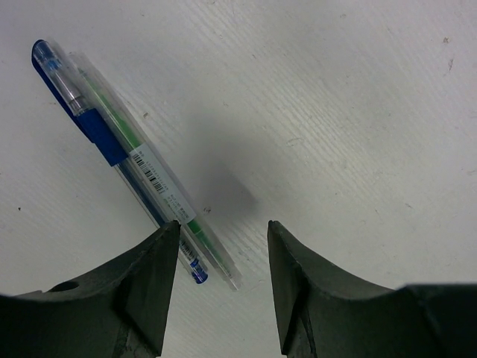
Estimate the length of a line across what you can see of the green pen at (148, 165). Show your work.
Actual span: about 15.7 cm
Edges: (72, 54), (234, 289)
Span in pixels = sqrt((234 - 72)^2 + (289 - 54)^2) = 285 px
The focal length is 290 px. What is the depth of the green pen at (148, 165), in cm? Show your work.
Distance = focal length * actual span / span in pixels = 290 * 15.7 / 285 = 16.0 cm
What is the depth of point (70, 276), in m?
0.174
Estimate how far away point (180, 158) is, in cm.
15.8
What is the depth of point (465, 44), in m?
0.148
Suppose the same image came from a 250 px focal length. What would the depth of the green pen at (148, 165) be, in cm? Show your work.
Distance = focal length * actual span / span in pixels = 250 * 15.7 / 285 = 13.8 cm
